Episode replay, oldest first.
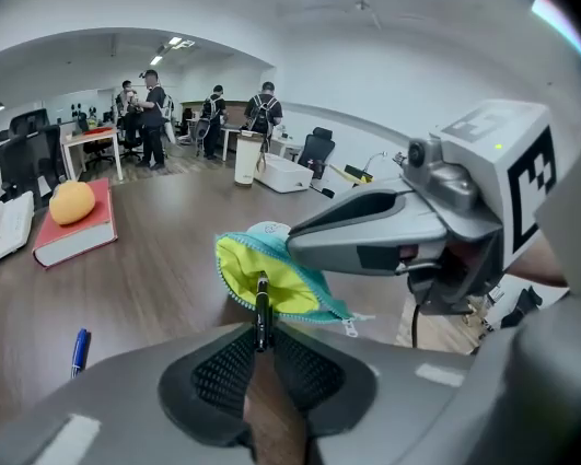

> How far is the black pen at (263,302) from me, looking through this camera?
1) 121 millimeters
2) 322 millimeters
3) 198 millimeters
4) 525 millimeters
1
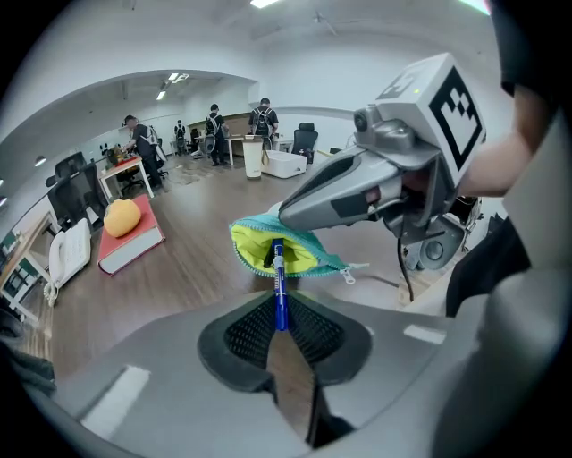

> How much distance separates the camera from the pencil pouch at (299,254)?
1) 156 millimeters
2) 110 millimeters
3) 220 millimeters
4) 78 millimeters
1
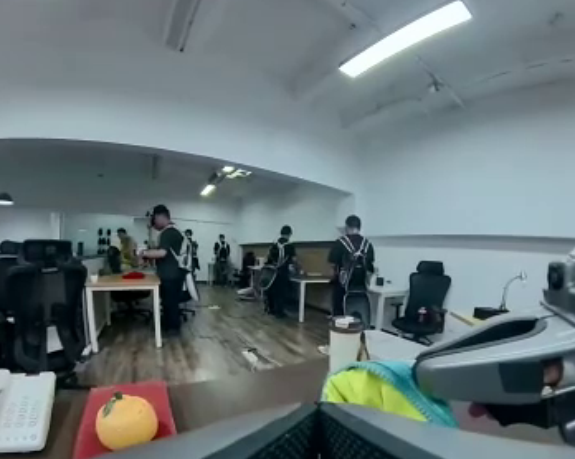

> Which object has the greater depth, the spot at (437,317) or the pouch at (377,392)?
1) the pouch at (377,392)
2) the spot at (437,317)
2
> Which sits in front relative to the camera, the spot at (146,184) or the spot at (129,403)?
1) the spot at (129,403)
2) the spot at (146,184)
1
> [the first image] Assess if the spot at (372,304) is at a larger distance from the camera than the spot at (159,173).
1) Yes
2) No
2
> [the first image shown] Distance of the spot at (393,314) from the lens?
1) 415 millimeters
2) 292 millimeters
2
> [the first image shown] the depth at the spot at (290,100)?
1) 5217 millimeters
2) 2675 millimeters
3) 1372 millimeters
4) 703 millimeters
2
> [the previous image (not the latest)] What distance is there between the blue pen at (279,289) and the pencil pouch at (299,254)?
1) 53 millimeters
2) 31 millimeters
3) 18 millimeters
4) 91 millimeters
1
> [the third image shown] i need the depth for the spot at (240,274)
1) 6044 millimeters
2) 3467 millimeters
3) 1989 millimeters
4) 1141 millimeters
1
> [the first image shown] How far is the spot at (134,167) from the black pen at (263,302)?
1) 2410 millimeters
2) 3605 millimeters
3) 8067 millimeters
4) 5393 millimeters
2
